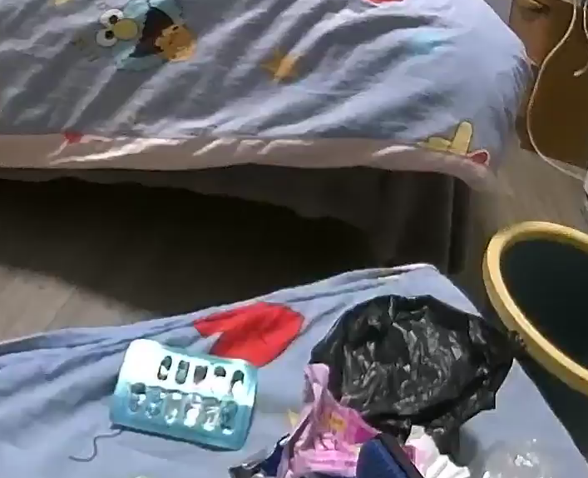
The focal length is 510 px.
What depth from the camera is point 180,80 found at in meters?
0.65

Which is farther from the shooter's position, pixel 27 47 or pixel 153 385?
pixel 27 47

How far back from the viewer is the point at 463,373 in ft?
1.07

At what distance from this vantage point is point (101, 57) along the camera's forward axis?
2.178 ft

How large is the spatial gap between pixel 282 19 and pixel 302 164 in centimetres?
19.0

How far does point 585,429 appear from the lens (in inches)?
15.99

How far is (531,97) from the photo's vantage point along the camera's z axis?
1.44 meters

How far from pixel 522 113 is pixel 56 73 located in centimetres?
138.2

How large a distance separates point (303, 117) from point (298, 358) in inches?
12.26

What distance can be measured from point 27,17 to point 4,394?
615mm

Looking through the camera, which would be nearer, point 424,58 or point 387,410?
point 387,410

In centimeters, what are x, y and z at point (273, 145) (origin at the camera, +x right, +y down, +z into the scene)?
(-2.2, -11.2, 61.1)

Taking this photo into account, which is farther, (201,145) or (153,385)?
(201,145)

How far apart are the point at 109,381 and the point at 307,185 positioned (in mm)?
429

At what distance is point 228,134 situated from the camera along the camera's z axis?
24.93 inches

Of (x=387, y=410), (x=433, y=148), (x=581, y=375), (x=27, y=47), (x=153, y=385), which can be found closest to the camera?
(x=387, y=410)

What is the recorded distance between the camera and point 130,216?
93.5cm

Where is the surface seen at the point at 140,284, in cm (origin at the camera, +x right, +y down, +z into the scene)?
(-24.6, 7.2, 79.3)

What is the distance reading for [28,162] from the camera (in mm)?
728

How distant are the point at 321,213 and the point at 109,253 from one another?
381 mm

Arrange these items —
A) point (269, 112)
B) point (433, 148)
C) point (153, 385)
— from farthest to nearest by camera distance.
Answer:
point (269, 112) > point (433, 148) > point (153, 385)

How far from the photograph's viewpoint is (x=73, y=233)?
88.1cm

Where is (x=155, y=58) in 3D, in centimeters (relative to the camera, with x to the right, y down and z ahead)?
(-17.6, -25.0, 65.5)
